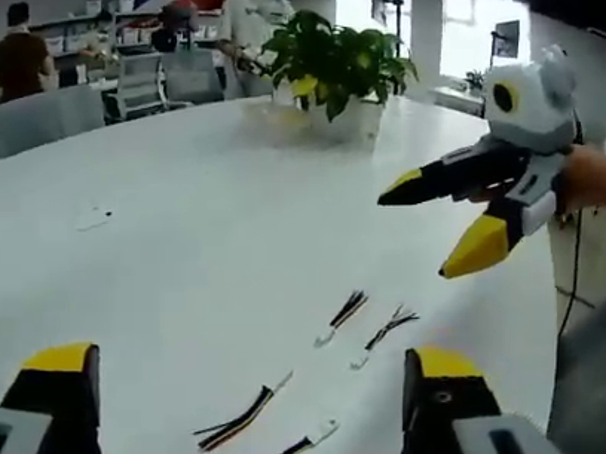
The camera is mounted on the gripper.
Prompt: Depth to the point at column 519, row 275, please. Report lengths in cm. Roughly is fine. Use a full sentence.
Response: The point at column 519, row 275 appears at a camera distance of 36 cm.

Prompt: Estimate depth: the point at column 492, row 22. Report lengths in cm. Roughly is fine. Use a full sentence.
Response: Along the camera's viewing axis, the point at column 492, row 22 is 389 cm out.

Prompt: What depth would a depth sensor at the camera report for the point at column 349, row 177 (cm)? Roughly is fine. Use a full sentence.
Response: The range from the camera to the point at column 349, row 177 is 59 cm.

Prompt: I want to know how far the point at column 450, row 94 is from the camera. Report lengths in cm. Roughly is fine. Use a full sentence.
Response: The estimated depth of the point at column 450, row 94 from the camera is 327 cm.

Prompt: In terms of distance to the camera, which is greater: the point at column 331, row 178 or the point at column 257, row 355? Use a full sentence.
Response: Depth comparison of the point at column 331, row 178 and the point at column 257, row 355: the farther is the point at column 331, row 178.

